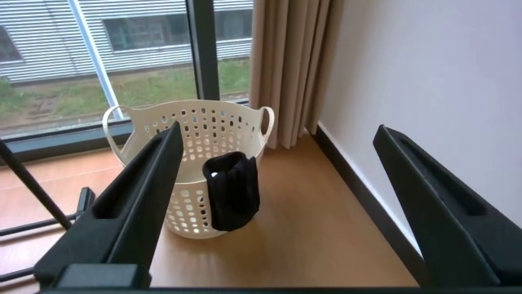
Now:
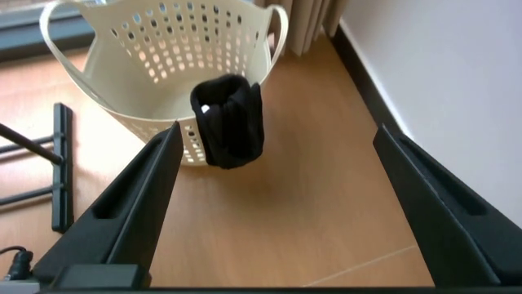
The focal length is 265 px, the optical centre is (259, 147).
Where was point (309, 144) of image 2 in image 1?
[301, 219]
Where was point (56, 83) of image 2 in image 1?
[85, 173]
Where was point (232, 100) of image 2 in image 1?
[234, 168]
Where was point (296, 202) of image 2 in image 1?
[293, 272]
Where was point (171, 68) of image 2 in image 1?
[184, 158]
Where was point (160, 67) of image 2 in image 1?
hidden
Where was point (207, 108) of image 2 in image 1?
[215, 173]
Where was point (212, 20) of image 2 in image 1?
[219, 121]
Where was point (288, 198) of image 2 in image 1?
[285, 267]
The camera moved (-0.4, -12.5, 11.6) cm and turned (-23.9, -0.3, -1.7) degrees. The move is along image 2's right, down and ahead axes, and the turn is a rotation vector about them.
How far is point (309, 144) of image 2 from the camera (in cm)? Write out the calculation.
Same point in image 1: (301, 219)
Lens distortion: small
With the camera's turn undone = (301, 219) rotated by (23.9, 0.3, 1.7) degrees = (301, 108)
Disparity in y = 108 − 144 = -36 px
Pixels from centre = 108 − 147 = -39 px
Depth = (focal length × move down − pixels from centre × move ahead) / disparity = (265 × (-12.5) − (-39) × 11.6) / (-36) = (-3312.5 − (-452.4)) / (-36) = -2860.1 / (-36) = 79.4 cm
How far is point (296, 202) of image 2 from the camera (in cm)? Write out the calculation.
Same point in image 1: (293, 272)
Lens distortion: small
With the camera's turn undone = (293, 272) rotated by (23.9, 0.3, 1.7) degrees = (289, 154)
Disparity in y = 154 − 202 = -48 px
Pixels from centre = 154 − 147 = 7 px
Depth = (focal length × move down − pixels from centre × move ahead) / disparity = (265 × (-12.5) − 7 × 11.6) / (-48) = (-3312.5 − 81.2) / (-48) = -3393.7 / (-48) = 70.7 cm
